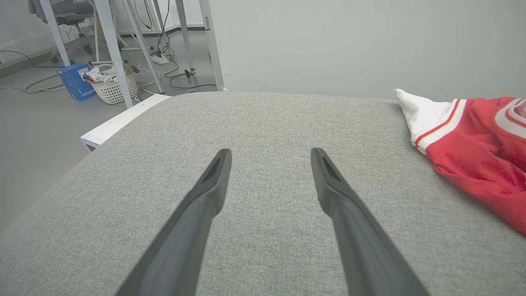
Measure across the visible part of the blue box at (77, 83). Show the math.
Actual size ≈ 21.6 cm
Endpoints: (71, 65), (83, 100)
Size in the image = √((83 − 71)² + (100 − 65)²) = 37 px
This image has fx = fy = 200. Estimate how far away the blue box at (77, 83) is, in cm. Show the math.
Depth = focal length × actual size ÷ size in the image = 200 × 21.6 ÷ 37 = 116.8 cm
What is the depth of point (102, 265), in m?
0.153
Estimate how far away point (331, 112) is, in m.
0.299
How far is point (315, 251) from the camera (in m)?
0.149
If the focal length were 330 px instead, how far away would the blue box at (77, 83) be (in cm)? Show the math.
Depth = focal length × actual size ÷ size in the image = 330 × 21.6 ÷ 37 = 192.6 cm
